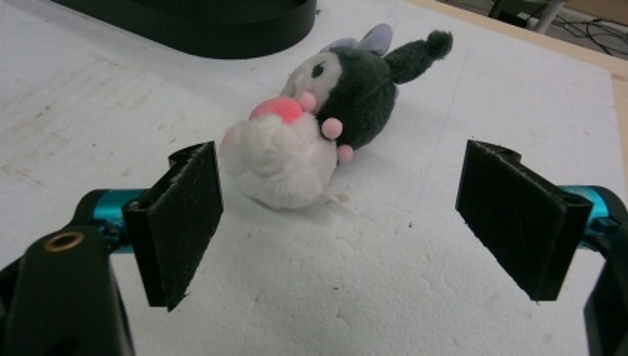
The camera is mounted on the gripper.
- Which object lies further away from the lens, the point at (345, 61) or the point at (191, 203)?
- The point at (345, 61).
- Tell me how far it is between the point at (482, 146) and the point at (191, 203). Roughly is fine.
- 9 centimeters.
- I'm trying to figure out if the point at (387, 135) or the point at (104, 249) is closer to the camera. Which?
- The point at (104, 249).
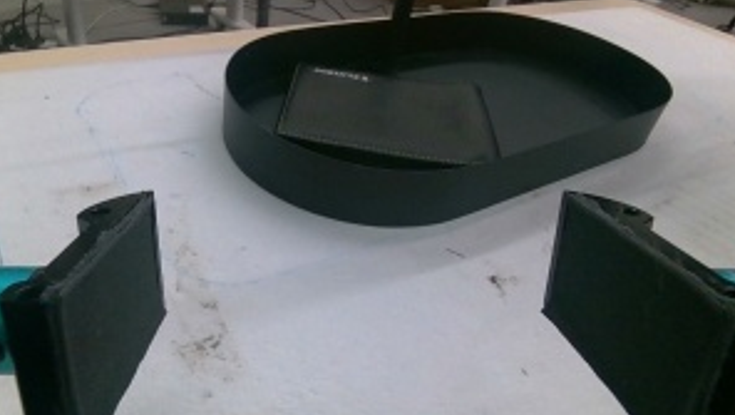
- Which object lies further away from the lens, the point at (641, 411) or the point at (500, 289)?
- The point at (500, 289).
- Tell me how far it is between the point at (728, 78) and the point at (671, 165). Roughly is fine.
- 21 centimeters.
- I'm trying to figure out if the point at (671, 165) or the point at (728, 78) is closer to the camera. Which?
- The point at (671, 165).
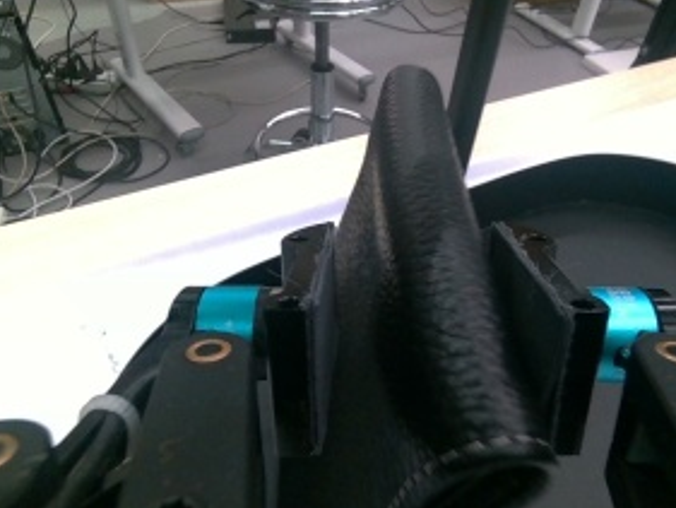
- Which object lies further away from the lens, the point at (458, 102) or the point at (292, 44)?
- The point at (292, 44).
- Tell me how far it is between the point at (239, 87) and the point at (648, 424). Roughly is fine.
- 173 centimeters.
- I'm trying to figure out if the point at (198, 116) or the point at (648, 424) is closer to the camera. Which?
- The point at (648, 424).
